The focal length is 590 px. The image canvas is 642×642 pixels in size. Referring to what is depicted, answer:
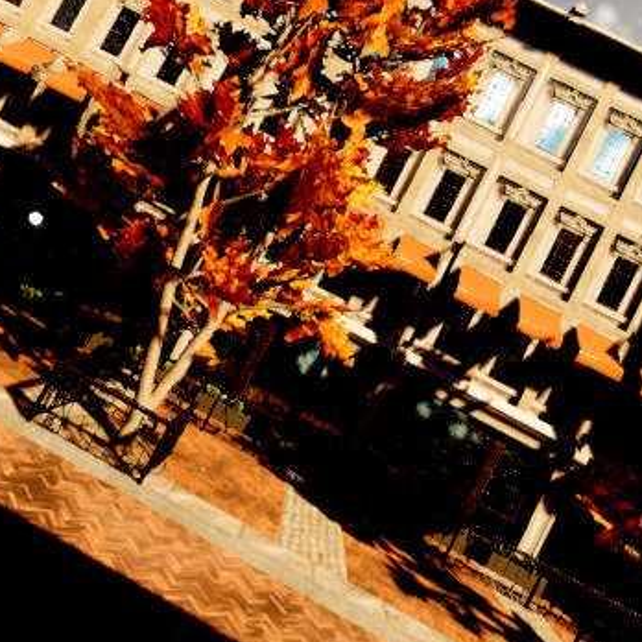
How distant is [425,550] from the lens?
13836mm

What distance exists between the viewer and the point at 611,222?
15.5m

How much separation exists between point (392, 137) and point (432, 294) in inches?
232

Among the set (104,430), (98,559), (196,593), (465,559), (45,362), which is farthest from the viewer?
(465,559)

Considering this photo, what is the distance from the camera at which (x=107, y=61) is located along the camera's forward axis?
609 inches

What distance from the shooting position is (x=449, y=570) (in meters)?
13.4

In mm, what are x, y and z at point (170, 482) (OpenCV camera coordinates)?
(-2445, 2570, 9816)

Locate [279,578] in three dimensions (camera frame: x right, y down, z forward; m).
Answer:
(-0.61, 3.68, 9.00)

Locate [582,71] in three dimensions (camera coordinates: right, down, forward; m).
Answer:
(6.99, -6.73, 15.45)

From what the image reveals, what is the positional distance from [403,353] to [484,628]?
6.10 m

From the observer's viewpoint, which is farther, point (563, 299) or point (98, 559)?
point (563, 299)

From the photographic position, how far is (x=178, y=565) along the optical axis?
310 inches

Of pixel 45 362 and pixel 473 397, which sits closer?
pixel 45 362

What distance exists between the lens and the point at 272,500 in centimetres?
1161

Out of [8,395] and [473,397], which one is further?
[473,397]

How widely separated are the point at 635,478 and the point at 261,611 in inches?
298

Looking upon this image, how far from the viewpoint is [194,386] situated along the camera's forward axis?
15.7 m

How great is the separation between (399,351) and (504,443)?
3620 millimetres

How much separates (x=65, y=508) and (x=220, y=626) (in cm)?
243

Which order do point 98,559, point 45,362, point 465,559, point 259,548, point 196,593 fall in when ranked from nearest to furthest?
point 98,559, point 196,593, point 259,548, point 45,362, point 465,559

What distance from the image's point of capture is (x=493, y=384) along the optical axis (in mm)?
15679

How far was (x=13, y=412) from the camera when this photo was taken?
29.8 feet

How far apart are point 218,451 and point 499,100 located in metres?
11.5
